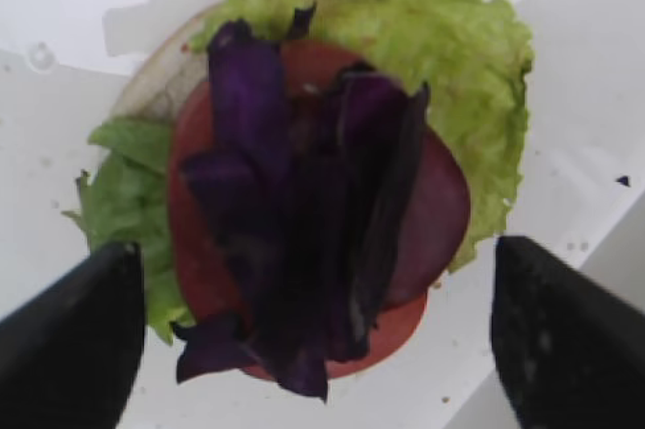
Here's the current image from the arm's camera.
<question>Tool tip moves 5 cm along its heading. Still short of the tomato slice at 414,231 afterwards?
A) No
B) Yes</question>
<answer>A</answer>
<question>For this frame, decide whether the end effector is aligned with the tomato slice at 414,231 to within 5 cm.
A) Yes
B) No</question>
<answer>A</answer>
